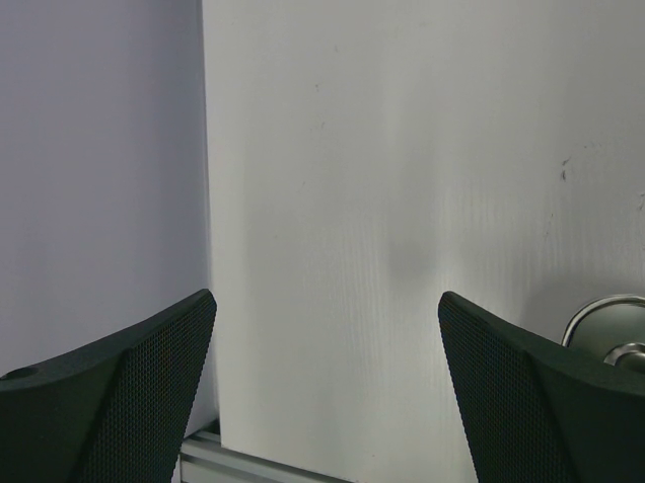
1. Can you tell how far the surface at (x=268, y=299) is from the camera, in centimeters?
34.4 cm
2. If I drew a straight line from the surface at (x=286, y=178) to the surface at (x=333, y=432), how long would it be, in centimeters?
21.3 cm
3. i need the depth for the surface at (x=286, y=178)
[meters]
0.330 m
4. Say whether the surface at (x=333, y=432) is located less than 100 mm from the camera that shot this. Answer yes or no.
No
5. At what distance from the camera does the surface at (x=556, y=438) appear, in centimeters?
7.2 cm
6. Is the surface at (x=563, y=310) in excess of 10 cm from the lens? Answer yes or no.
Yes
